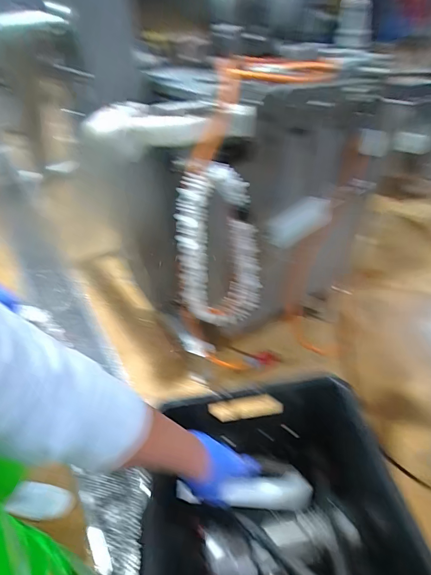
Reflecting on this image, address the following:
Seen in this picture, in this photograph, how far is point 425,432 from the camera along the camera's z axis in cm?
127.1

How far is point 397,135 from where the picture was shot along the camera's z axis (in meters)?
1.781

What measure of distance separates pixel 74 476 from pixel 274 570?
2.927ft

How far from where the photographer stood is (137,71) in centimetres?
116.8

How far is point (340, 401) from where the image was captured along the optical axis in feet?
2.119

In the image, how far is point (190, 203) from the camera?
0.839m

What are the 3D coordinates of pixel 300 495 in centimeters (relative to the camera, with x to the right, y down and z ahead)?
(14.9, 36.6, 64.2)

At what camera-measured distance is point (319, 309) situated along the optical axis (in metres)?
1.737

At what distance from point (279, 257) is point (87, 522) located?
1.121 meters

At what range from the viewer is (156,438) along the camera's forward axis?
48.1 cm

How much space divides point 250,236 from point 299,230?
0.465m

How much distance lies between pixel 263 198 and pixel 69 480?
122.2cm

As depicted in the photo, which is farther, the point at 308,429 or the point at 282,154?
the point at 282,154

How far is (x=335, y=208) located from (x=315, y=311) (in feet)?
2.270

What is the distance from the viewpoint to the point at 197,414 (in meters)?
0.770

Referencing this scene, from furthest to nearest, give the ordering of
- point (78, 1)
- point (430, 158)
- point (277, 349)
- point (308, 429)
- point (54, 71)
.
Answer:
point (430, 158), point (277, 349), point (54, 71), point (78, 1), point (308, 429)

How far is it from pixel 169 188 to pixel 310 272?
0.656 m

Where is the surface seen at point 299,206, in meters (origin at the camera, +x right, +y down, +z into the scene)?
(0.285, -0.277, 1.240)

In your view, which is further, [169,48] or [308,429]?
[169,48]

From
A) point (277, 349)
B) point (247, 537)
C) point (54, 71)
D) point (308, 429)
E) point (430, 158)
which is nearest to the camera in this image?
point (247, 537)

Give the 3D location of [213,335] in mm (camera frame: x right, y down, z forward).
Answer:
(-8, 225, 1725)

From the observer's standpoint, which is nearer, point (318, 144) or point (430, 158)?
point (318, 144)

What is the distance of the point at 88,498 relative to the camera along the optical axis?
1.244 metres
